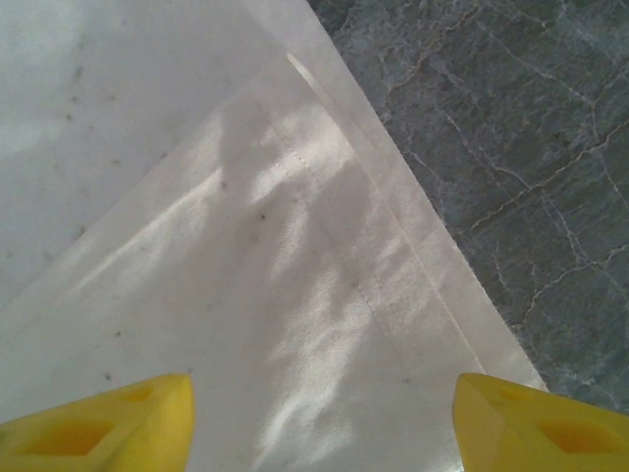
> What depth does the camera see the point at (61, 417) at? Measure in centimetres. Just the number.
7.2
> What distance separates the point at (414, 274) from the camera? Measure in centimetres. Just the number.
13.2
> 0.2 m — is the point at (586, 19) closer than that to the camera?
yes
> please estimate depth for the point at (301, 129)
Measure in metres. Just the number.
0.128
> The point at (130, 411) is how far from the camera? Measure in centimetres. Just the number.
7.3
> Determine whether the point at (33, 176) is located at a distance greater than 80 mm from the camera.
yes
